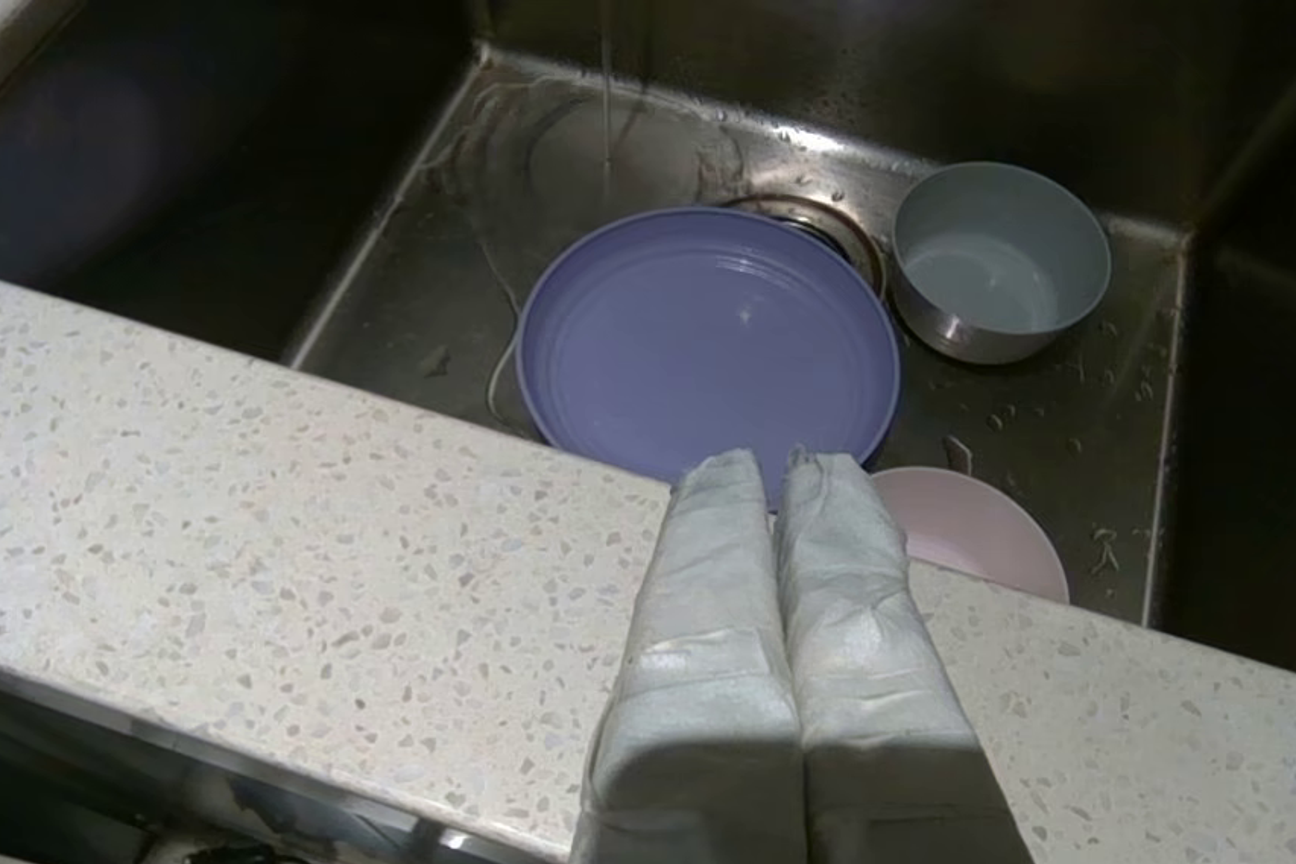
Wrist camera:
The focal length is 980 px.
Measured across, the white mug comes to 11.9 centimeters.
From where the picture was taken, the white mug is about 56.3 centimeters away.
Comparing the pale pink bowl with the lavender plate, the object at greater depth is the lavender plate.
